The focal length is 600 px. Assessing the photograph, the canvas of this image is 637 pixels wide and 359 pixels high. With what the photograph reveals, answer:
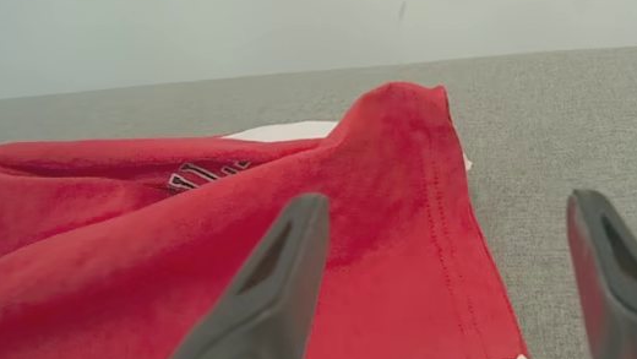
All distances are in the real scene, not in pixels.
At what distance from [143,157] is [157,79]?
20.26 inches

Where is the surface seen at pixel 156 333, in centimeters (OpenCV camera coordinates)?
(-5.6, 5.6, 23.4)

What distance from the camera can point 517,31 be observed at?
0.60m

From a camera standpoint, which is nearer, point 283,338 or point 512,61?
point 283,338

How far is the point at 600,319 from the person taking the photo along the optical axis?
8.2 centimetres

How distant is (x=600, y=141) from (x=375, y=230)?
0.14 meters

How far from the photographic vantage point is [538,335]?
0.671 ft

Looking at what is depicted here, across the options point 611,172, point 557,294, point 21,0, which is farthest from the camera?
point 21,0

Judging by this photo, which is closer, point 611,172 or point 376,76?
point 611,172

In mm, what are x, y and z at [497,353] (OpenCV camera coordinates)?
(59, 59, 192)

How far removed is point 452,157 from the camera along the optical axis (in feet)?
0.81

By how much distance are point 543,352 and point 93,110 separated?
0.41 meters

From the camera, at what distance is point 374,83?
1.440 feet

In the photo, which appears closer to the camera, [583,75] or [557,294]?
[557,294]

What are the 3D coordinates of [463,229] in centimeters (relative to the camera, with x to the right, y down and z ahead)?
(5.8, 2.0, 23.7)

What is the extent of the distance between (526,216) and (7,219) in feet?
0.68

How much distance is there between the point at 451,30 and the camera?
625mm

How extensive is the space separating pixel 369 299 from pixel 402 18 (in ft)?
1.51

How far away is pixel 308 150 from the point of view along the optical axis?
0.798 feet

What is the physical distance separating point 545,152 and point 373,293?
0.420 feet

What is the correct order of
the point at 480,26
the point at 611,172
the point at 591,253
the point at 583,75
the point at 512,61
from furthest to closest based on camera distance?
1. the point at 480,26
2. the point at 512,61
3. the point at 583,75
4. the point at 611,172
5. the point at 591,253

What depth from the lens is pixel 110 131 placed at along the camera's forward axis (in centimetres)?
45.4

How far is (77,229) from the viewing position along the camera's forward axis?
0.24 m
